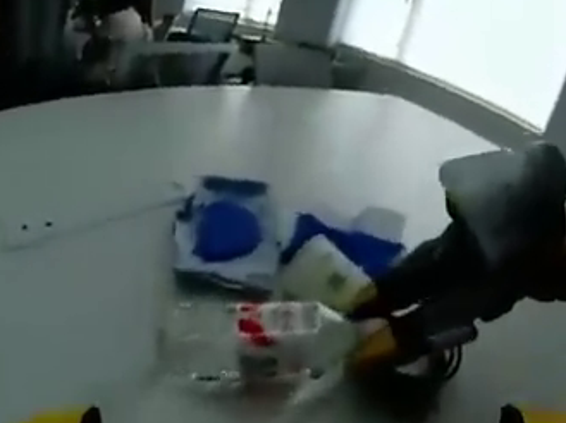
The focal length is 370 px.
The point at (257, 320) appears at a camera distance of 10.6 inches.
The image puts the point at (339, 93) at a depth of 50.8 inches.
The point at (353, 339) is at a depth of 10.7 inches.
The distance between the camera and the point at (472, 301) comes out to 8.4 inches.
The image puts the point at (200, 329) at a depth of 10.3 inches.
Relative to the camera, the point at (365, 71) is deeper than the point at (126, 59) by 71.6 inches.
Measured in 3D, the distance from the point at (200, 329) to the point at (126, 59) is 37.6 inches.
